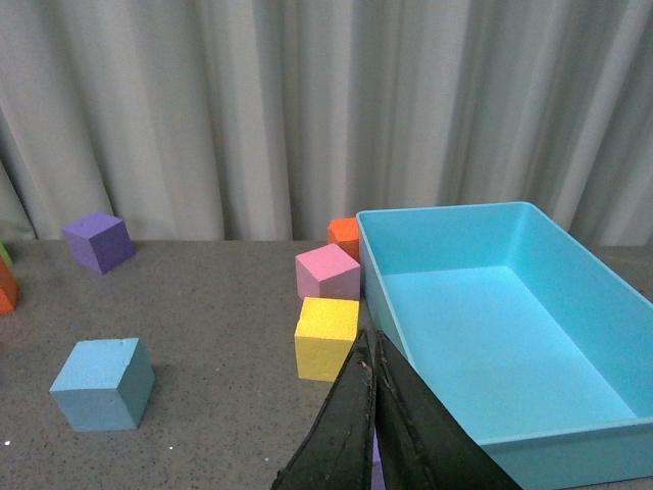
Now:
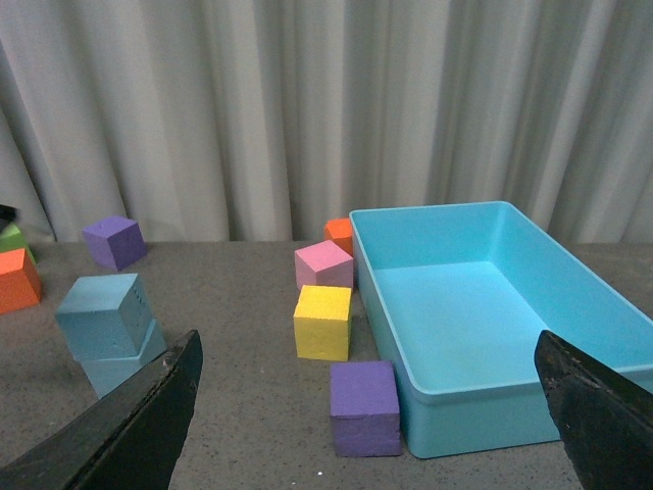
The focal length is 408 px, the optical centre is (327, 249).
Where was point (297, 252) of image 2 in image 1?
[298, 257]
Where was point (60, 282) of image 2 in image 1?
[39, 286]
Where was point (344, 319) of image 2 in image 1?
[351, 339]
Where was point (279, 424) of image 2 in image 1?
[278, 460]
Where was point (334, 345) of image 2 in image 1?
[339, 366]
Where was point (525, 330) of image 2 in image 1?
[550, 346]
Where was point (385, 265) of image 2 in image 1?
[394, 270]
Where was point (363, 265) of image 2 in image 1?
[371, 271]
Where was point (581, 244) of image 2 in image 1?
[604, 247]
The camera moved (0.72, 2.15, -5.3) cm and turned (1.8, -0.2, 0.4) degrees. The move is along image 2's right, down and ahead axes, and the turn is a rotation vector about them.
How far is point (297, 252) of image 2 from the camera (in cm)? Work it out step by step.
In image 1: (298, 257)
Lens distortion: small
Corrected for the turn = (298, 257) rotated by (-1.8, 0.2, -0.4) degrees = (300, 270)
Disparity in y = 270 − 252 = 18 px
Pixels from centre = 270 − 249 = 21 px
Depth = (focal length × move down − pixels from centre × move ahead) / disparity = (408 × 2.15 − 21 × (-5.3)) / 18 = (877.2 − (-111.3)) / 18 = 988.5 / 18 = 54.9 cm
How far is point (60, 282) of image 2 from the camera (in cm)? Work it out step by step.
In image 1: (39, 286)
Lens distortion: small
Corrected for the turn = (39, 286) rotated by (-1.8, 0.2, -0.4) degrees = (40, 301)
Disparity in x = 40 − 60 = -20 px
Pixels from centre = 40 − 327 = -287 px
Depth = (focal length × move right − pixels from centre × move ahead) / disparity = (408 × 0.72 − (-287) × (-5.3)) / (-20) = (293.76 − 1521.1) / (-20) = -1227.34 / (-20) = 61.4 cm
